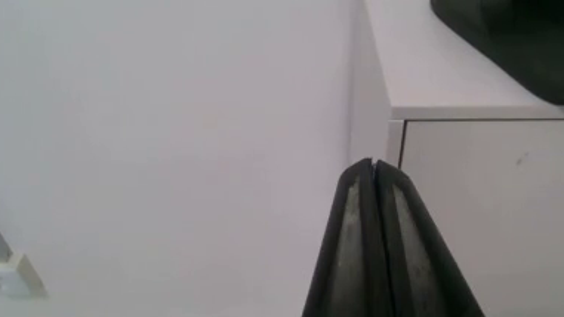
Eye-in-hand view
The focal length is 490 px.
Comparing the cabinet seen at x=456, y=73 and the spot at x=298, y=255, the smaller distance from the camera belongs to the cabinet seen at x=456, y=73.
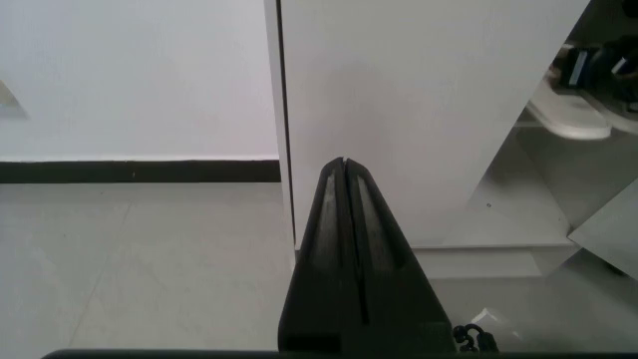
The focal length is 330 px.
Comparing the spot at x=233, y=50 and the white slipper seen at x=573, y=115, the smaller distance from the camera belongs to the white slipper seen at x=573, y=115.
